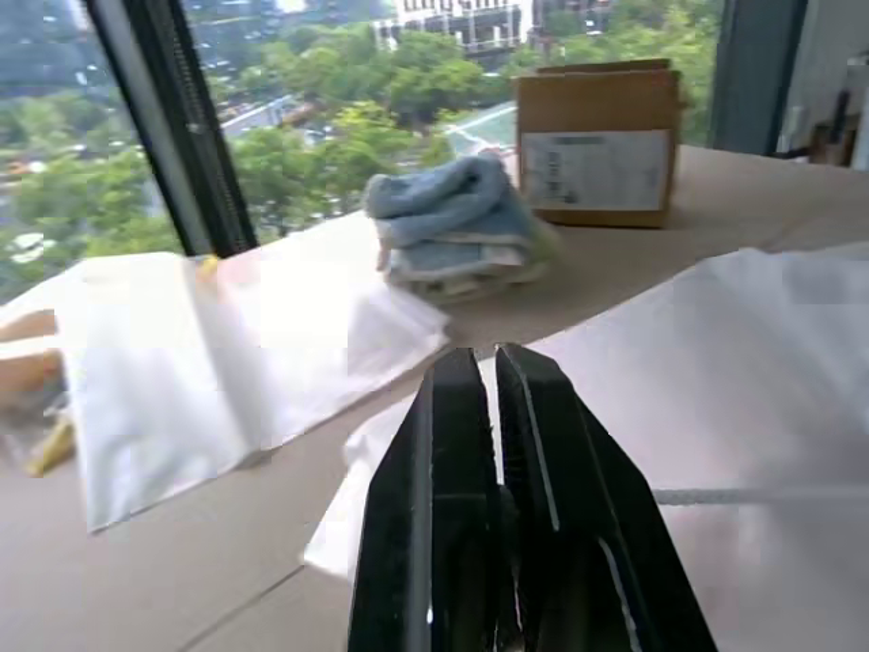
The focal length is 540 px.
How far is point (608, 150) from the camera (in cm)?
45.8
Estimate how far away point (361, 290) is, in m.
0.402
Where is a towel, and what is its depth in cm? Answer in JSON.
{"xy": [459, 237], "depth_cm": 39.7}
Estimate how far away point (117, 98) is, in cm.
75.6
